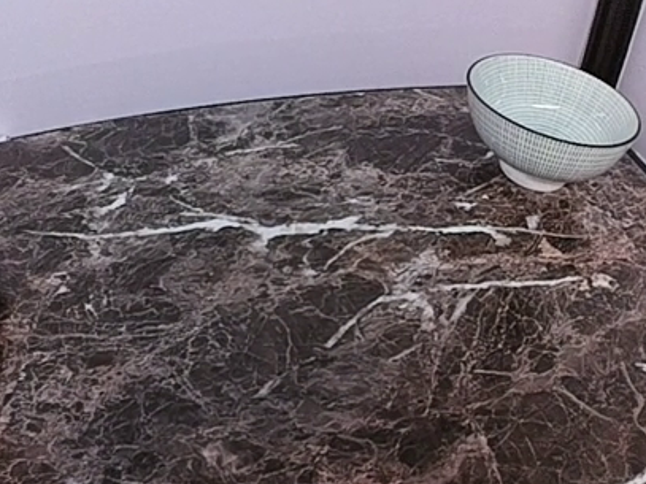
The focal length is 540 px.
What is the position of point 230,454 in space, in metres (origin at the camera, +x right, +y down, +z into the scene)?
(-0.036, 0.084, 0.202)

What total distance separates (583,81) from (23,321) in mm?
373

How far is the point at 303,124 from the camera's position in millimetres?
375

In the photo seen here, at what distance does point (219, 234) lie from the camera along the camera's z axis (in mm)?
293

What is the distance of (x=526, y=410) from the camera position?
0.219m

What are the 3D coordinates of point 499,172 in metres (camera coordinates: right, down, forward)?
(0.116, -0.046, 0.344)

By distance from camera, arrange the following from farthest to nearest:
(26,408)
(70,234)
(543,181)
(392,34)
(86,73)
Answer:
(392,34) → (86,73) → (543,181) → (70,234) → (26,408)

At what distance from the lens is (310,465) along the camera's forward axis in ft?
0.657

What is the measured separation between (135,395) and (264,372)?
5.8 cm

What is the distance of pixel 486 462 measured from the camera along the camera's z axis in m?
0.201

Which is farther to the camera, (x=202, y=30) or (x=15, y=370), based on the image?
(x=202, y=30)

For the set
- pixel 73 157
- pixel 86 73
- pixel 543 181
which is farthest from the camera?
pixel 86 73

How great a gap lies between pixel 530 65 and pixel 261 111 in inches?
7.64

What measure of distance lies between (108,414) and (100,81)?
11.19 inches

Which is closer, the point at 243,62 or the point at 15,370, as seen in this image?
the point at 15,370

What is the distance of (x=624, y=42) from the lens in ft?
1.431

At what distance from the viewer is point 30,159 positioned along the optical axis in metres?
0.345

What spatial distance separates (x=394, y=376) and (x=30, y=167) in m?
0.280

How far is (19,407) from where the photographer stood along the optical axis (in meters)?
0.210

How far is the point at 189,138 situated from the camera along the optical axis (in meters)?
0.361

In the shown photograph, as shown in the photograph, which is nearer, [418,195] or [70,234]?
[70,234]

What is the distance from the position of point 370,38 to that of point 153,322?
0.968 feet

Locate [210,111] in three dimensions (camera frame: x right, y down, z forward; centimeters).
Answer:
(-8.2, -9.6, 38.7)
